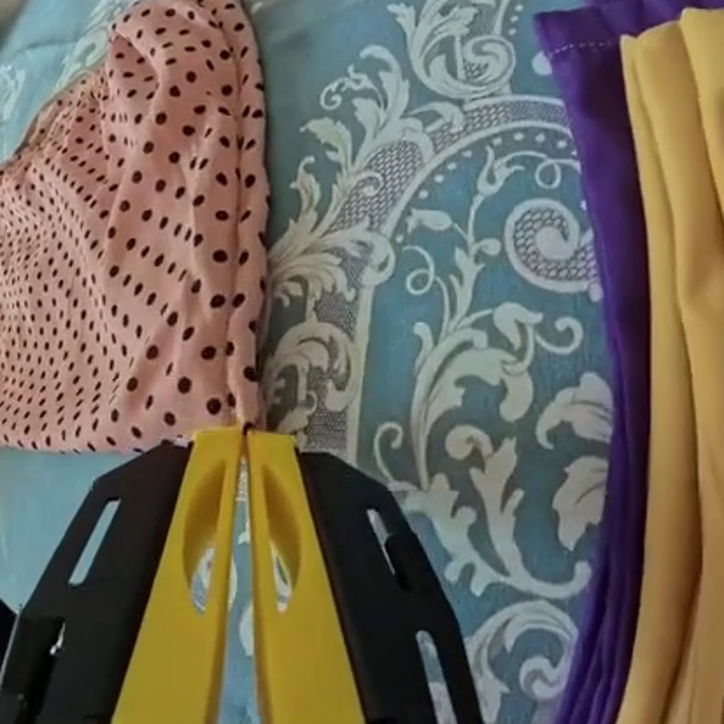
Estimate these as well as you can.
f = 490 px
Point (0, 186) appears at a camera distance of 51 cm.
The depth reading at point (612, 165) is 18 cm.
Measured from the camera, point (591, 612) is 15 cm away.
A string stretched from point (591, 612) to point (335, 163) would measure 25 cm.
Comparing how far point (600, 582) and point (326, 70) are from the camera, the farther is point (326, 70).
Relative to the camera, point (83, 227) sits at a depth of 37 cm.
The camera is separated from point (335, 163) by 28 cm.
